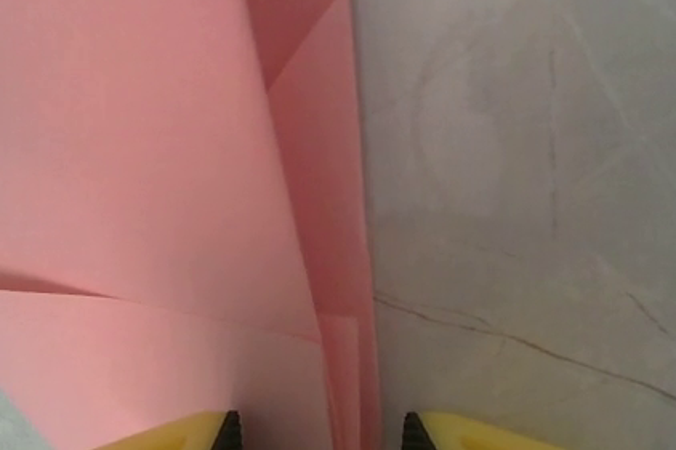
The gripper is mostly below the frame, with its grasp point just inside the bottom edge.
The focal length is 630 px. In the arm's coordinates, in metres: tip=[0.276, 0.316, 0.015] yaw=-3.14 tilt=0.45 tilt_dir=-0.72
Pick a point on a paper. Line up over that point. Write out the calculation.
Paper: at (80, 92)
Where the gripper would land: (333, 427)
Gap right in the picture: about -0.042 m
Gap up in the picture: about 0.052 m
Picture right, in the arm's axes = (cos(yaw), sin(yaw)) = (cos(-3.14), sin(-3.14)) = (-1.000, -0.002)
Picture up, in the arm's axes = (-sin(yaw), cos(yaw)) = (0.002, -1.000)
Move = gap right * picture right + gap up * picture up = -0.042 * (-1.000, -0.002) + 0.052 * (0.002, -1.000) = (0.042, -0.052) m
Target = tip + move = (0.276, 0.316) + (0.042, -0.052) = (0.318, 0.264) m
Distance to move = sqrt(0.042^2 + (-0.052)^2) = 0.067 m
Lined up before moving (within 0.02 m)? 0.067 >= 0.02, so no
